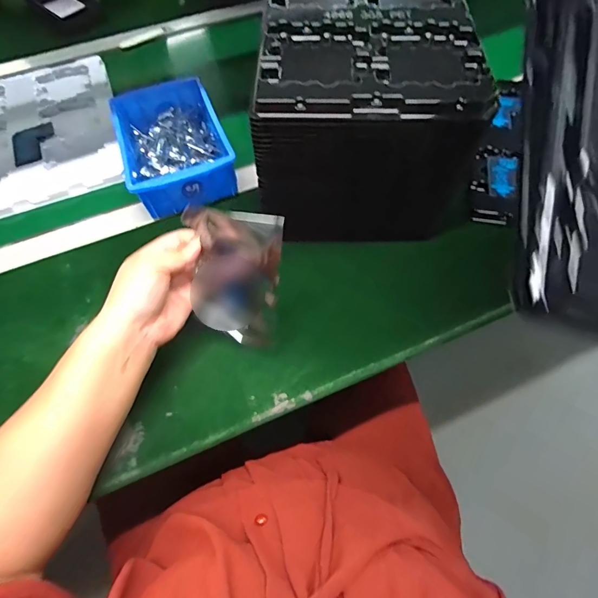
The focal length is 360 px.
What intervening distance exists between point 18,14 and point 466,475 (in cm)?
145.0

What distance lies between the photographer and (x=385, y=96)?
0.999 ft

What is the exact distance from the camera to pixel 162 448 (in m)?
0.344

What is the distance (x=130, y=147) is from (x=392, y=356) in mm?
448

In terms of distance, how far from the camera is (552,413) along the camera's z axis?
0.768 meters

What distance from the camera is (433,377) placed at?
106.3 cm

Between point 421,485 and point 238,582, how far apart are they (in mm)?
314

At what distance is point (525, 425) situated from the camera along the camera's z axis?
0.817m

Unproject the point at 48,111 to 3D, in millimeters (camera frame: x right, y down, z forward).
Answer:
(-410, -307, 592)

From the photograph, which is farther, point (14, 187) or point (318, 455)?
point (14, 187)

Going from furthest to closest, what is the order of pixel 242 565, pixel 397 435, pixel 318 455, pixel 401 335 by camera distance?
pixel 397 435 → pixel 318 455 → pixel 401 335 → pixel 242 565

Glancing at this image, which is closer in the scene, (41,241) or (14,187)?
(41,241)

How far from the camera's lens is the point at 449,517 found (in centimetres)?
47.3

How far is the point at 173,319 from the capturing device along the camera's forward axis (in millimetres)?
329

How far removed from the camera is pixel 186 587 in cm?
23.7

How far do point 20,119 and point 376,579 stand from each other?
76.1cm

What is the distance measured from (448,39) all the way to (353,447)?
0.513 m

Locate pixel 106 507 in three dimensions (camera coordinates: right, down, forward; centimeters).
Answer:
(-27.9, 30.3, 52.6)

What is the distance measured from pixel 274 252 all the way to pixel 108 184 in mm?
369

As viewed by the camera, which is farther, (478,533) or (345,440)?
(478,533)

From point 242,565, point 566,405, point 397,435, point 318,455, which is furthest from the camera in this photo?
point 566,405

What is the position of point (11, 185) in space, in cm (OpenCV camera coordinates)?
(-41.8, -16.5, 52.7)

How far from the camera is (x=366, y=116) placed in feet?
1.036
